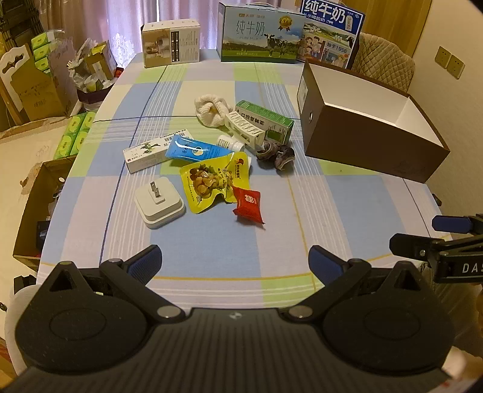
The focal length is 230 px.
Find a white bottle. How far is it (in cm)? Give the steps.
Pixel: (230, 142)
Opposite edges: (218, 138), (244, 149)
Size in pixels = √((244 - 218)² + (149 - 138)²) = 28 px
Real size ≈ 5.1 cm
Distance = focal length · real size / size in pixels = 230 · 5.1 / 28 = 41.9 cm
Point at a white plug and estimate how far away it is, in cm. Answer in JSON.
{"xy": [159, 202], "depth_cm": 29.5}
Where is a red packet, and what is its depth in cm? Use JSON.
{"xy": [247, 206], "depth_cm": 30.9}
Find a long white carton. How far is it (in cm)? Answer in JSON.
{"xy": [157, 150], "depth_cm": 36.0}
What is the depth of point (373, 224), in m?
0.34
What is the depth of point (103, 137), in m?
0.41
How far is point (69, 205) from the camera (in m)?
0.31
